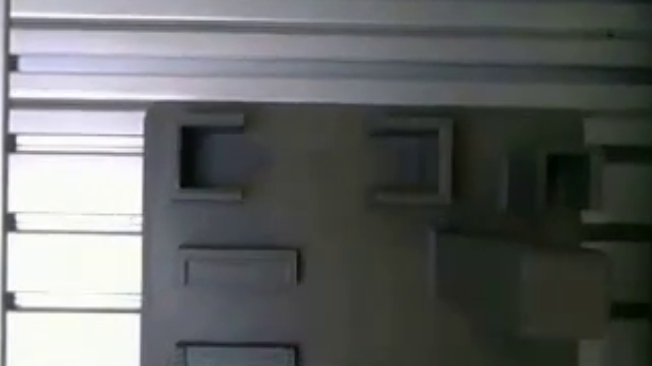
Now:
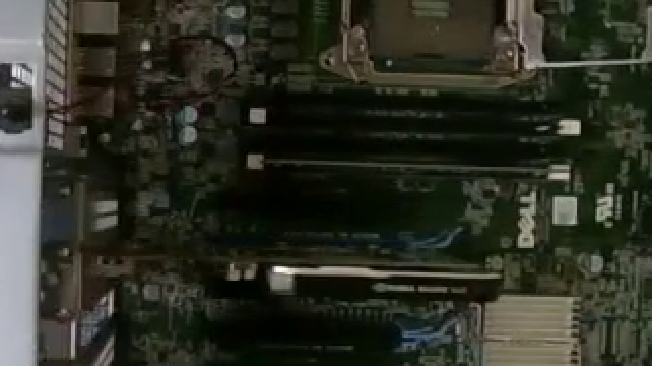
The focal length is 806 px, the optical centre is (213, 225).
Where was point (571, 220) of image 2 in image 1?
out of view
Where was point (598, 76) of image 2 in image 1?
out of view
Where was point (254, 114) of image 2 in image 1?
out of view
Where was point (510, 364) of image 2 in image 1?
out of view
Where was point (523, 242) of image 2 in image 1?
out of view
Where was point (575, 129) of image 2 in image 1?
out of view
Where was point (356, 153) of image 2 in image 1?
out of view
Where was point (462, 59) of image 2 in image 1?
out of view
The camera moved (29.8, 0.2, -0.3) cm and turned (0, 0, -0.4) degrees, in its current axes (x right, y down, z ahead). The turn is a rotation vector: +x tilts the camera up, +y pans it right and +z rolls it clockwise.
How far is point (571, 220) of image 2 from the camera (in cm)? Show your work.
Same point in image 1: out of view, so can't triangulate
Depth ≈ 38.3 cm
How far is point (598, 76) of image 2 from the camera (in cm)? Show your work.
Same point in image 1: out of view, so can't triangulate
Depth ≈ 38.1 cm
